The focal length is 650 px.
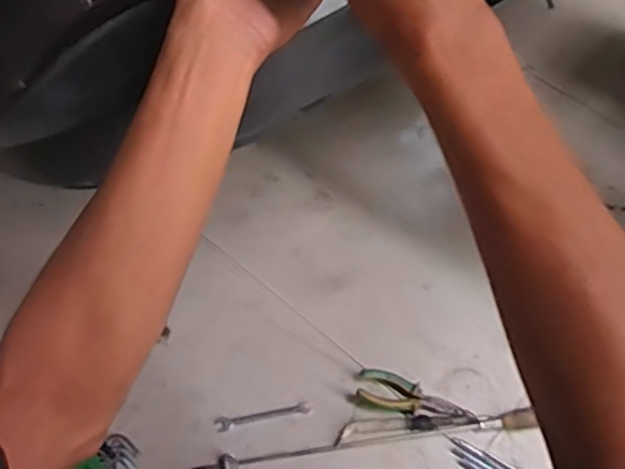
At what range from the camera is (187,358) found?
0.932 meters

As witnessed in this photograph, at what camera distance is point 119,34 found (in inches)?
18.46

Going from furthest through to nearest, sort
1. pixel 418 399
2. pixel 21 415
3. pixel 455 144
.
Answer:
pixel 418 399
pixel 21 415
pixel 455 144

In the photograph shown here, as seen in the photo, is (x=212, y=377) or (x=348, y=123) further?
(x=348, y=123)

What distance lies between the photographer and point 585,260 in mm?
276

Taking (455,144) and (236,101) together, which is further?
(236,101)

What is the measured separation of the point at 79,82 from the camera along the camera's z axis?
482mm

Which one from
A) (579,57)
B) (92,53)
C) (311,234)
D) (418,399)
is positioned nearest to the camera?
(92,53)

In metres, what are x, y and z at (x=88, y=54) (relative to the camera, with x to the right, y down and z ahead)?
(-0.163, -0.131, 0.469)

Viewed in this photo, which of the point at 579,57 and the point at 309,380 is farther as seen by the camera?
the point at 579,57

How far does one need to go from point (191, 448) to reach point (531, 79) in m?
0.807

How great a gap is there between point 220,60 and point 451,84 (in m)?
0.138

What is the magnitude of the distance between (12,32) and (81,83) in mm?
228

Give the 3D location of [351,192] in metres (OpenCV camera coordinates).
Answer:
(0.065, -0.069, 1.055)

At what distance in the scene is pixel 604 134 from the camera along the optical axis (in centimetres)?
108.4

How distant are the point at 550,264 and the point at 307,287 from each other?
0.710m

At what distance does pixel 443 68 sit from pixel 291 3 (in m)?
0.128

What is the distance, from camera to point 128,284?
1.264 feet

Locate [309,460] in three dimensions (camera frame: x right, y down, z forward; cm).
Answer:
(-0.5, 30.0, 85.6)

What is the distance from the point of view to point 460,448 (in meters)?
0.855

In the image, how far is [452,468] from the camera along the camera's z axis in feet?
2.783

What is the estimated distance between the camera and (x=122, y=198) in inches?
14.90

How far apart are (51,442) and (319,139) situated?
75.0 centimetres
